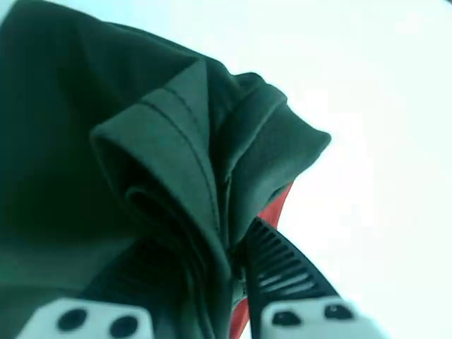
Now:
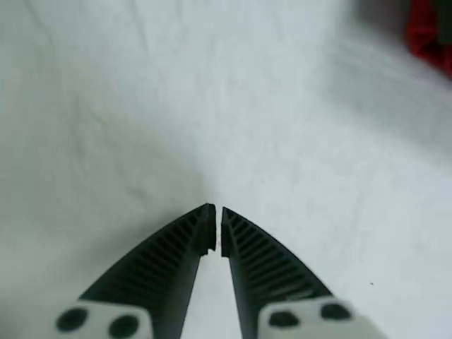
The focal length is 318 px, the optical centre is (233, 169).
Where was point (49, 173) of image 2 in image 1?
out of view
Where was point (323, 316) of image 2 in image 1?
on the gripper
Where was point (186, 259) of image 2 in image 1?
on the gripper
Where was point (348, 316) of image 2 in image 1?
on the gripper
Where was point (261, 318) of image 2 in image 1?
on the gripper
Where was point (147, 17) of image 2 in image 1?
out of view
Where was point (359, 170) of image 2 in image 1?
out of view
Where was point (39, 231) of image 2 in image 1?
out of view
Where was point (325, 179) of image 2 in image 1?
out of view
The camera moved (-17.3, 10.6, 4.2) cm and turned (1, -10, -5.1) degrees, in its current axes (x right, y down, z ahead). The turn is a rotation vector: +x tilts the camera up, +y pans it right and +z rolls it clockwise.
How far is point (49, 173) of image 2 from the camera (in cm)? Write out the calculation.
In image 1: out of view, so can't triangulate
Depth ≈ 12.2 cm
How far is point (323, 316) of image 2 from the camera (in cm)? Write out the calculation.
In image 1: it moves with the camera, so can't triangulate
Depth ≈ 7.5 cm
